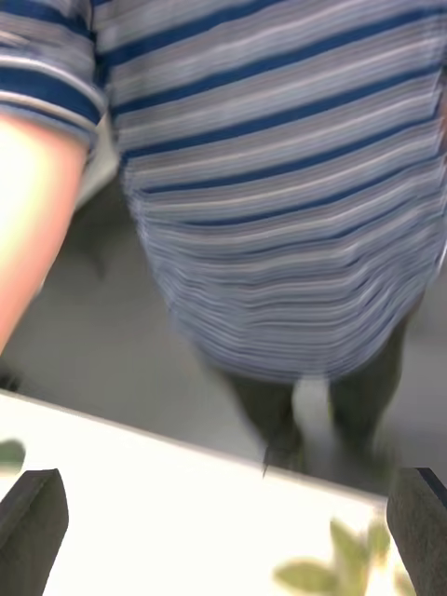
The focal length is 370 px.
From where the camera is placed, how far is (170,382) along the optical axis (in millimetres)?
1489

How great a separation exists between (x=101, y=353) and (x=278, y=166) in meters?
1.565

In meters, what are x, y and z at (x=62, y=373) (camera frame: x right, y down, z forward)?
(-0.714, 0.342, 1.670)

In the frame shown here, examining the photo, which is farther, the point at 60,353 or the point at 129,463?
the point at 60,353

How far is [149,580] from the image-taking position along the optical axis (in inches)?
16.25

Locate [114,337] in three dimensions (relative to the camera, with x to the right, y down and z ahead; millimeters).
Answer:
(-496, 182, 1736)

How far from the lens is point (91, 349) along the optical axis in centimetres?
172.4

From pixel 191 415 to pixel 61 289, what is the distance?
1.202 meters

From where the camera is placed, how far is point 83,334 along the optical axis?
1.808 metres

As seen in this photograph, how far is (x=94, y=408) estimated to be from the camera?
1500mm

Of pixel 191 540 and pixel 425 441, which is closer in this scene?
pixel 191 540

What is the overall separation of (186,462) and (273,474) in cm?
11.9

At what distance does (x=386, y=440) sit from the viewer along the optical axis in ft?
3.727

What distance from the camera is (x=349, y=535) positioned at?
0.391m

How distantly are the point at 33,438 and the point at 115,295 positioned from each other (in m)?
1.399

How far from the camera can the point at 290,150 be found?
10.95 inches

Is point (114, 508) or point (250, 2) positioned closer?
point (250, 2)

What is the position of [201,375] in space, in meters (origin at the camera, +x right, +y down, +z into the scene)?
(-0.069, 0.307, 1.471)

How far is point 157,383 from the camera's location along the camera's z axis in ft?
4.928

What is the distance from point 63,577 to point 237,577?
215mm

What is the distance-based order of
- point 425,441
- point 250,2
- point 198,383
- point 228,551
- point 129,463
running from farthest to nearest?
point 198,383 > point 425,441 > point 129,463 > point 228,551 > point 250,2

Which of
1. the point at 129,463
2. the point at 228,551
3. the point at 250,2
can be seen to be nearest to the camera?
the point at 250,2

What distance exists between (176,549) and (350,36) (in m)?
0.526
